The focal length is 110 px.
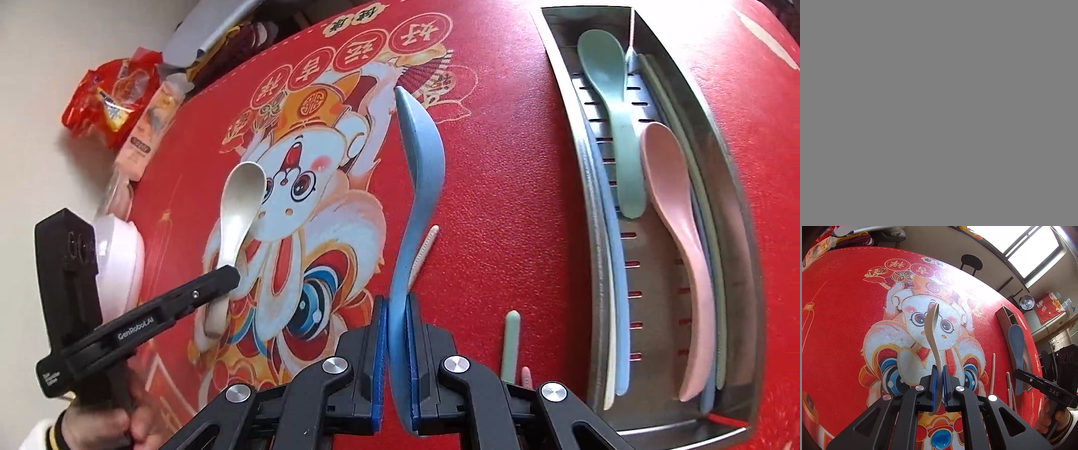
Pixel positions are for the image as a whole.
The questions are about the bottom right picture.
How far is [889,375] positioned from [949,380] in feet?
0.248

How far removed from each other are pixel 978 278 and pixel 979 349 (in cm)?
125.3

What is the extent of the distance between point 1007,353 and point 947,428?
25.0 centimetres

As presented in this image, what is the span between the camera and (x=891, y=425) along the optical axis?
0.167 ft

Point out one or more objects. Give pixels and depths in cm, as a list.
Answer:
- white spoon (933,322): 13.7 cm
- black chair (971,263): 69.3 cm

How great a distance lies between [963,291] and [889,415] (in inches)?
12.77

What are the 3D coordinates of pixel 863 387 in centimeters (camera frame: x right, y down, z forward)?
(-9.1, 5.6, 9.5)

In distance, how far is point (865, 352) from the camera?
0.113 m

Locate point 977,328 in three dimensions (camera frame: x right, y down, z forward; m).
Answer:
(0.087, -0.027, 0.233)

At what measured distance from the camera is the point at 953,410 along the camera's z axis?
6.8cm

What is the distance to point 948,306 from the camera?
0.726 ft

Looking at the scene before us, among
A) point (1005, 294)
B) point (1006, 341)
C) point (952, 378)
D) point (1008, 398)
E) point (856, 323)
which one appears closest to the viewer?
point (952, 378)

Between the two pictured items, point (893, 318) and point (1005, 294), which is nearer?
point (893, 318)

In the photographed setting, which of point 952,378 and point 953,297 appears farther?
point 953,297

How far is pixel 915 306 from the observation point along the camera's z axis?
0.594 feet

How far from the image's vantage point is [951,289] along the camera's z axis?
0.857 feet

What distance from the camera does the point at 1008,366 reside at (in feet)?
0.778

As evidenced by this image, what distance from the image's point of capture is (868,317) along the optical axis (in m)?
0.132
